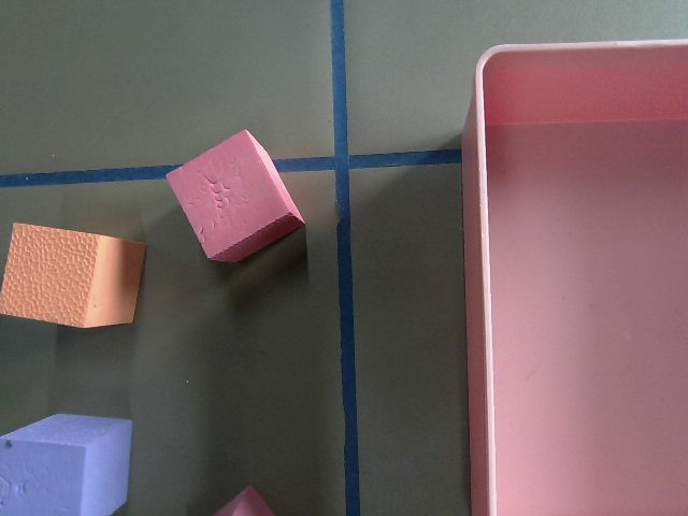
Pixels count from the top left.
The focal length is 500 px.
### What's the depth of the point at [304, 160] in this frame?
I'd estimate 37.0 cm.

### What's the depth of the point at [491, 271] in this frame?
I'd estimate 35.3 cm.

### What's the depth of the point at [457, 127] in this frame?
I'd estimate 36.2 cm.

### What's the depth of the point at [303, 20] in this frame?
I'd estimate 37.5 cm.

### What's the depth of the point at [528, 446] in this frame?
I'd estimate 34.4 cm.

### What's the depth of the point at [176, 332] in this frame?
I'd estimate 37.0 cm.

